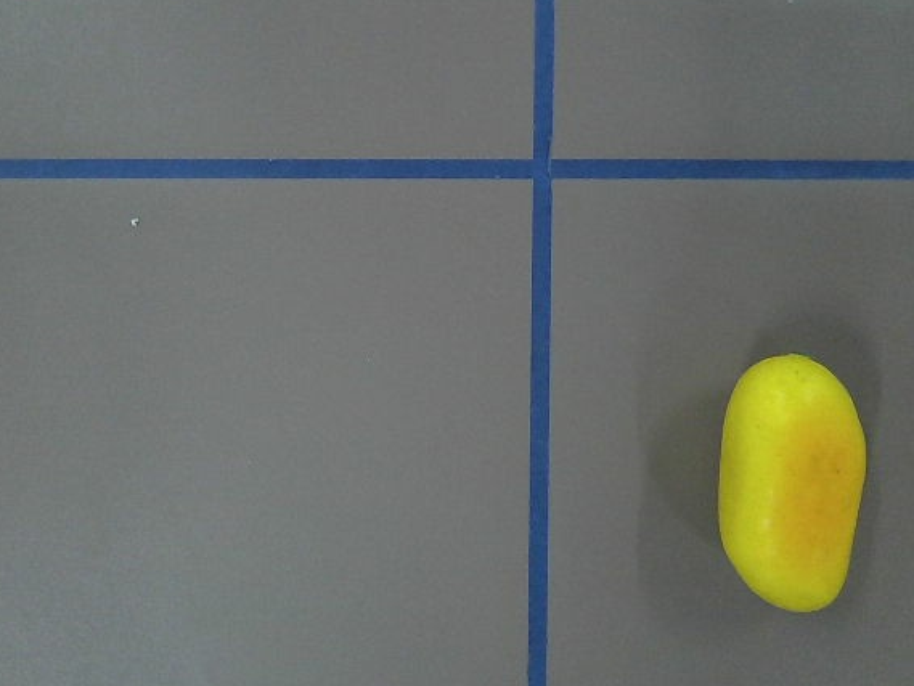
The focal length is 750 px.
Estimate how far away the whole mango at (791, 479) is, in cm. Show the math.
Physical span ≈ 11.6 cm
Edges: (783, 607), (800, 355)
Span in the image = √((800 - 783)² + (607 - 355)²) = 253 px
Depth = focal length · physical span / span in the image = 750 · 11.6 / 253 = 34.4 cm
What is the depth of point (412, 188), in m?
0.374
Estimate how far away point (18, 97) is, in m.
0.370
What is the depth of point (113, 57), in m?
0.369
